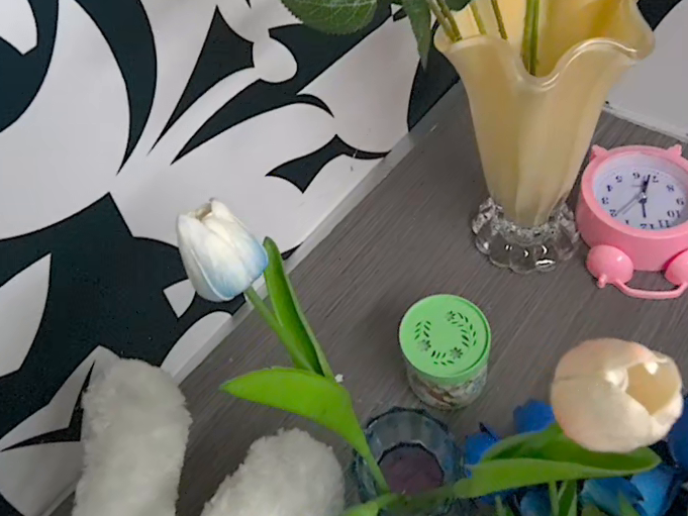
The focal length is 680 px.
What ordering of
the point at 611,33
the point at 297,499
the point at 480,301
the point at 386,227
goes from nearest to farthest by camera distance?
the point at 297,499, the point at 611,33, the point at 480,301, the point at 386,227

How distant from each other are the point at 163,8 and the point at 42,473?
1.132 feet

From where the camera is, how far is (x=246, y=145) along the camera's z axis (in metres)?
0.572

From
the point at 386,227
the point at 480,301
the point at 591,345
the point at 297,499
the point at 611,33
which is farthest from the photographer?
the point at 386,227

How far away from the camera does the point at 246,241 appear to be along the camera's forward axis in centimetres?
30.9

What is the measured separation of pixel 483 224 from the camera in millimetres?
623

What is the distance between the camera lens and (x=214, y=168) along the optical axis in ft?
1.813

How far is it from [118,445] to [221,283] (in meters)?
0.178

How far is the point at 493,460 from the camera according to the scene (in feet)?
0.964

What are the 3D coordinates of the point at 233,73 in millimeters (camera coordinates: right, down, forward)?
(-88, -140, 527)

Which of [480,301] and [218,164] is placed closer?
[218,164]

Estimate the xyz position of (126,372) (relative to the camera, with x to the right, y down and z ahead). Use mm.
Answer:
(-140, 66, 437)

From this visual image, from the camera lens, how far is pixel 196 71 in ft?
1.630

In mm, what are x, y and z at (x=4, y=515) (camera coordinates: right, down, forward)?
(-256, 178, 516)

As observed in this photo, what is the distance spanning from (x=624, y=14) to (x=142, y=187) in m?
0.359

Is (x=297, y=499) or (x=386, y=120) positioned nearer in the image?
(x=297, y=499)

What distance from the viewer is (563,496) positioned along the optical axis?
1.403ft

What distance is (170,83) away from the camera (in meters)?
0.483

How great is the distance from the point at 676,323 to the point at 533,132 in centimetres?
20.2

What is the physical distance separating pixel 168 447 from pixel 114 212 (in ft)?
0.537

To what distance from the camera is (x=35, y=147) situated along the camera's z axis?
1.382ft

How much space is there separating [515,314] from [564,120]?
0.173 m

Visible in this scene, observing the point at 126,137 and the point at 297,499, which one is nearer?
the point at 297,499
